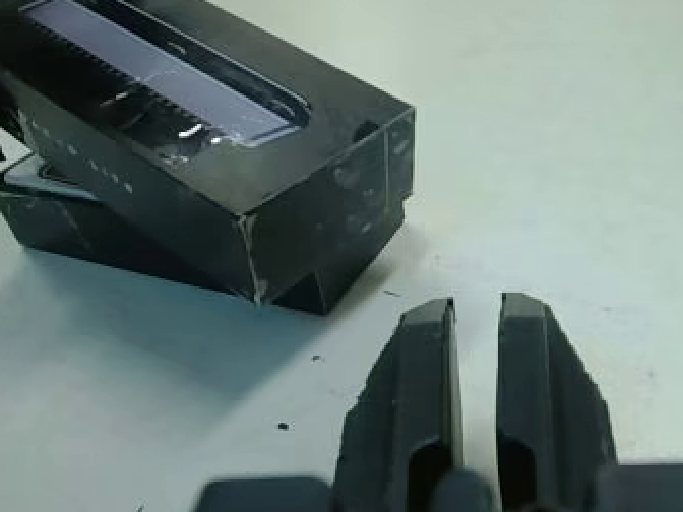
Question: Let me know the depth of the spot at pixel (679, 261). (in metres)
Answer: 0.154 metres.

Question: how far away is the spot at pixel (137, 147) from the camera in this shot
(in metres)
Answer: The camera is 0.142 metres from the spot at pixel (137, 147).

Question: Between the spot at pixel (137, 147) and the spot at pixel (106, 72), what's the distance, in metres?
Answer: Around 0.031 metres, point to point.

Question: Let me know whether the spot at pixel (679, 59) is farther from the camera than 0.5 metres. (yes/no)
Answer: No.

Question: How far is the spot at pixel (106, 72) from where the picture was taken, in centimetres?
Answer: 16.3 centimetres or so.

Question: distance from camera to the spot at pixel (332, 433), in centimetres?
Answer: Around 12.9 centimetres.

